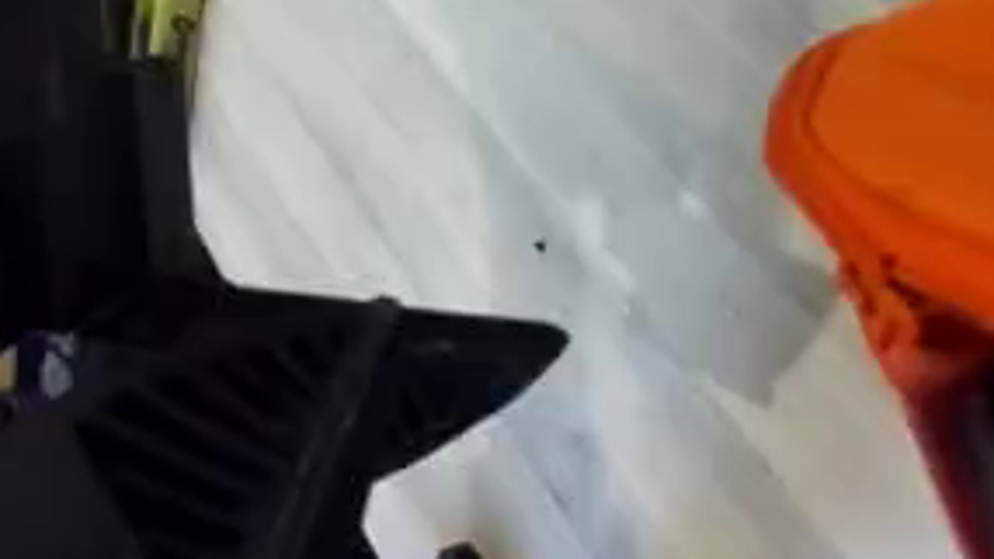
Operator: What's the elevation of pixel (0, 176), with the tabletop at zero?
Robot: Relative to the tabletop, the height of pixel (0, 176) is 17.7 cm.
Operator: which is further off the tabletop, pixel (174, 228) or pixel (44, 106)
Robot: Of pixel (174, 228) and pixel (44, 106), pixel (44, 106) is higher.
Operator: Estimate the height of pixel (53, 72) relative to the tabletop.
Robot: Pixel (53, 72) is 16.8 cm above the tabletop.
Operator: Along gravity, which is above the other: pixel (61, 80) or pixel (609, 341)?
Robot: Of pixel (61, 80) and pixel (609, 341), pixel (61, 80) is higher.
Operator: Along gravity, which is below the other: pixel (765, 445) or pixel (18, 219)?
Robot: The one that's lower is pixel (765, 445).
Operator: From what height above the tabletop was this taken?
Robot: The camera is 23.4 cm above the tabletop.
